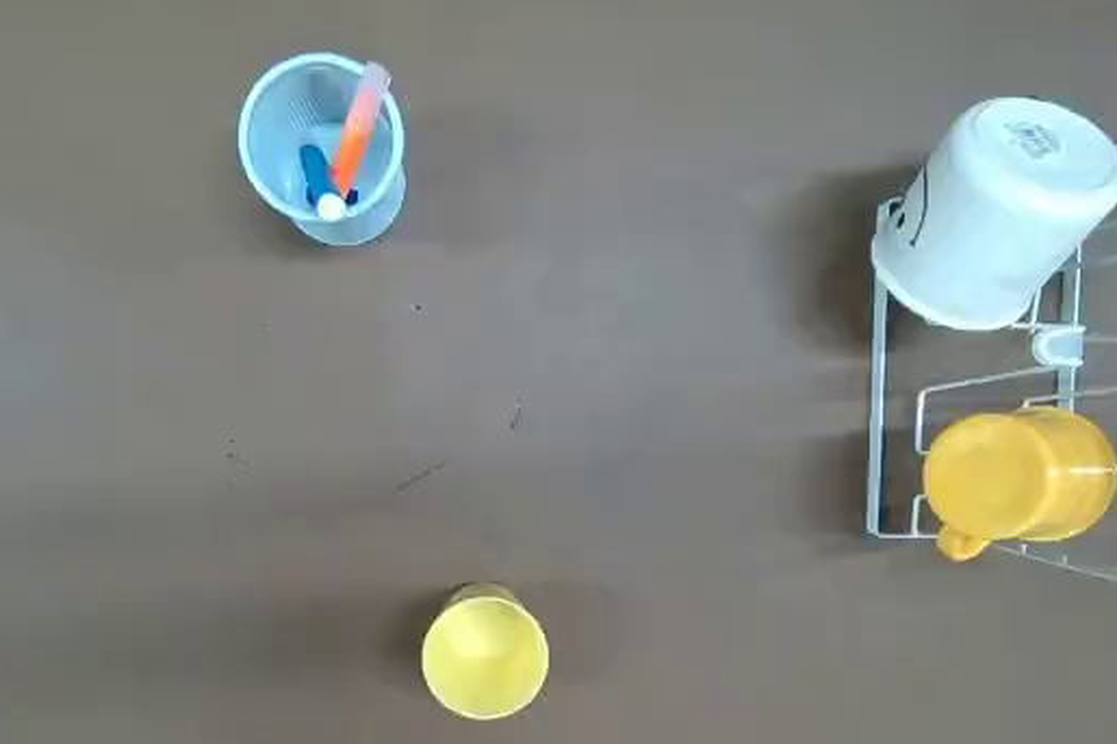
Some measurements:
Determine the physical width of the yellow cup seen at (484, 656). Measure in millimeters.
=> Approximately 77 mm.
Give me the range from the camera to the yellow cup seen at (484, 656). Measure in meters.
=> It's 0.533 m away.
